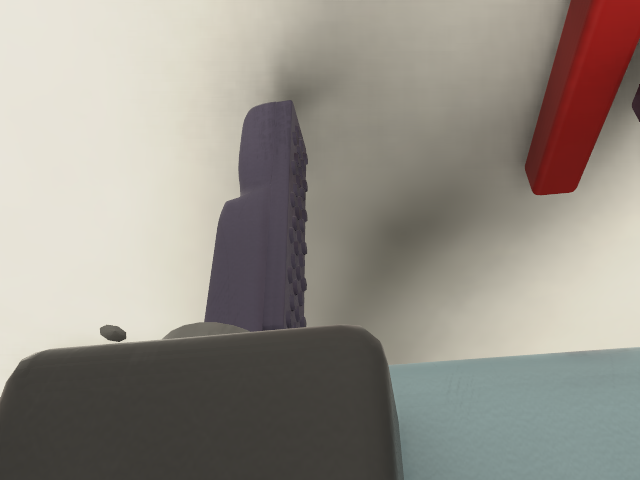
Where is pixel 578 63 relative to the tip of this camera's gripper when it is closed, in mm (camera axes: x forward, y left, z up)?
(-11, -58, 11)

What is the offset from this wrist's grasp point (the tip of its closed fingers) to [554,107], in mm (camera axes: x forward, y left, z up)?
(2, -59, 5)

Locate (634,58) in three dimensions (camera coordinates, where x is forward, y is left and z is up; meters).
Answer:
(0.118, -0.073, 0.042)

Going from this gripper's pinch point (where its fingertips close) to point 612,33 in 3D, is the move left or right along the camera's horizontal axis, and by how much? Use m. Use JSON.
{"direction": "right", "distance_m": 0.062}

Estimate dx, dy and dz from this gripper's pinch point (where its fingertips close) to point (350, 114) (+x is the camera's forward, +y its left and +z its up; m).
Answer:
(0.015, -0.012, 0.006)

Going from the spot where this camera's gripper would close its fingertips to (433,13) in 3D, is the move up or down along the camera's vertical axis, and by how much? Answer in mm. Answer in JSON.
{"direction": "up", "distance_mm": 22}

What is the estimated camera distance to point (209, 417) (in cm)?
3.6

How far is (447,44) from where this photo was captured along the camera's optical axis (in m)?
0.114

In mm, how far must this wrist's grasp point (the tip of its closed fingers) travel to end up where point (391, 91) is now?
26

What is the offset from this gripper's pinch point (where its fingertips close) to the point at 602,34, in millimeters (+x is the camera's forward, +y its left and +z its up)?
(-17, -60, 14)

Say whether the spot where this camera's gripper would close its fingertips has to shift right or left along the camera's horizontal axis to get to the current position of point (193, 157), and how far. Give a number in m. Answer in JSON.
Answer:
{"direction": "left", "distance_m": 0.032}

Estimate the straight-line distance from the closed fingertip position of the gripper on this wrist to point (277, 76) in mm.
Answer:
15

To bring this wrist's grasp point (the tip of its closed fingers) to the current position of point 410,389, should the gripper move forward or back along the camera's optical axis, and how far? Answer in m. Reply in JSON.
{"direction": "back", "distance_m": 0.060}

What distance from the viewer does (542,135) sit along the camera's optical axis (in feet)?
0.420

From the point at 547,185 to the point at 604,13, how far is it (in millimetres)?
50

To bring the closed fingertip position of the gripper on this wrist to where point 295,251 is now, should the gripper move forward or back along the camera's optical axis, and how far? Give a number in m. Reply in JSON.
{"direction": "back", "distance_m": 0.022}

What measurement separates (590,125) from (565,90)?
0.013 metres

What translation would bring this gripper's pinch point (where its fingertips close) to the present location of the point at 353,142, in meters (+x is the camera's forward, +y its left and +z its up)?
(0.023, -0.013, 0.001)

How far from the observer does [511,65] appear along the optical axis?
4.69 inches
